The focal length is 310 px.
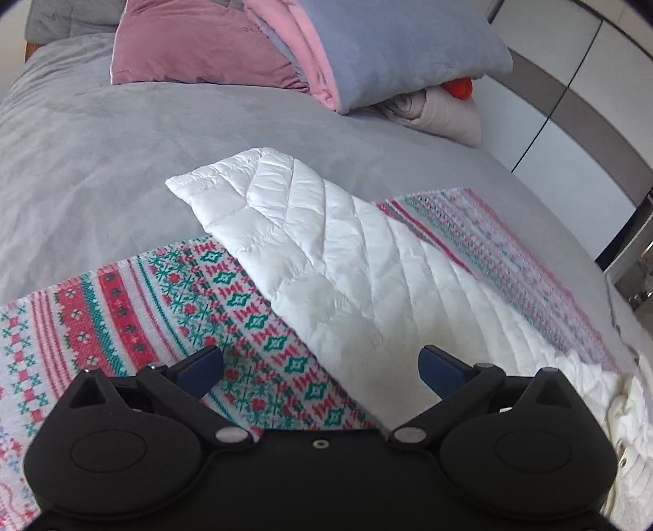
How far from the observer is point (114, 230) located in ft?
0.530

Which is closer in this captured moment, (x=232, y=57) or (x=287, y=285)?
(x=287, y=285)

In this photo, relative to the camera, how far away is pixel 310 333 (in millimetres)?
169

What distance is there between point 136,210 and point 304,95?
19.76 inches

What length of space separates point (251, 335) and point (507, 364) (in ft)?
0.649

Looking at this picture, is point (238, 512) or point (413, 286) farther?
point (413, 286)

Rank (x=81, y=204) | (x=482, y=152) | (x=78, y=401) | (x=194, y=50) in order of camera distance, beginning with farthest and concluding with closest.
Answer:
(x=482, y=152) → (x=194, y=50) → (x=81, y=204) → (x=78, y=401)

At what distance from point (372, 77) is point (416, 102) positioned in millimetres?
222

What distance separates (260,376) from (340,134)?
40.4 centimetres

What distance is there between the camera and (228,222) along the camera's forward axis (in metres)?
0.194

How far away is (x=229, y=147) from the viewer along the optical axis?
280 mm

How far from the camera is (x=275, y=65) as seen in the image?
1.650ft

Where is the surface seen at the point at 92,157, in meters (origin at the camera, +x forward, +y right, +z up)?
(0.196, -0.203, 0.105)

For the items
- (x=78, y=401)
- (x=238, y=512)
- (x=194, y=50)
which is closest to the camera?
(x=238, y=512)

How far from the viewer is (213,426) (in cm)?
6.2

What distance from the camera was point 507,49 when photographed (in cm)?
66.0

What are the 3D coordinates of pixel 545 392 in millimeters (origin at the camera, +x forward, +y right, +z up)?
(73, 73, -38)

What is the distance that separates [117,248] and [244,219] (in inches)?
3.46

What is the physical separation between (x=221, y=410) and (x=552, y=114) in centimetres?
226.9

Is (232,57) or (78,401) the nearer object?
(78,401)

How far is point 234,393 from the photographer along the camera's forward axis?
0.433 feet

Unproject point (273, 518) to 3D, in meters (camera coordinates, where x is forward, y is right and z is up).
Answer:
(0.038, -0.008, -0.040)

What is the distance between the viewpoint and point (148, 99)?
303 mm
